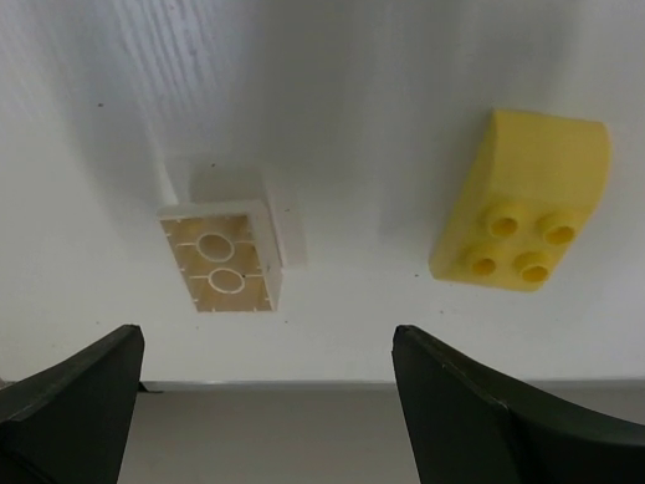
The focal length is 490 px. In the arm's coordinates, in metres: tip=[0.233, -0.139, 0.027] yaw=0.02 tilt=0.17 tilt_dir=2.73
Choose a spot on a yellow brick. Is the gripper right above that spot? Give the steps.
Yellow brick: pixel (520, 212)
Spot straight below the gripper: (279, 266)
Error right in the picture ≈ 0.069 m
Error up in the picture ≈ 0.036 m
Picture right, in the arm's axes = (cos(yaw), sin(yaw)) = (cos(0.02), sin(0.02)) = (1.000, 0.020)
Picture up, in the arm's axes = (-sin(yaw), cos(yaw)) = (-0.020, 1.000)
Move = error right × picture right + error up × picture up = 0.069 × (1.000, 0.020) + 0.036 × (-0.020, 1.000) = (0.068, 0.037) m
Goal = tip + move = (0.233, -0.139) + (0.068, 0.037) = (0.301, -0.102) m
Length of the move = √(0.068² + 0.037²) = 0.077 m
Lined up (within 0.02 m)? 0.077 ≥ 0.02, so no
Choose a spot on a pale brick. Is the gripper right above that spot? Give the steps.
Pale brick: pixel (228, 255)
Spot straight below the gripper: (279, 266)
Error right in the picture ≈ -0.017 m
Error up in the picture ≈ 0.007 m
Picture right, in the arm's axes = (cos(yaw), sin(yaw)) = (cos(0.02), sin(0.02)) = (1.000, 0.020)
Picture up, in the arm's axes = (-sin(yaw), cos(yaw)) = (-0.020, 1.000)
Move = error right × picture right + error up × picture up = -0.017 × (1.000, 0.020) + 0.007 × (-0.020, 1.000) = (-0.017, 0.007) m
Goal = tip + move = (0.233, -0.139) + (-0.017, 0.007) = (0.216, -0.132) m
Length of the move = √((-0.017)² + 0.007²) = 0.018 m
Lined up (within 0.02 m)? 0.018 < 0.02, so yes
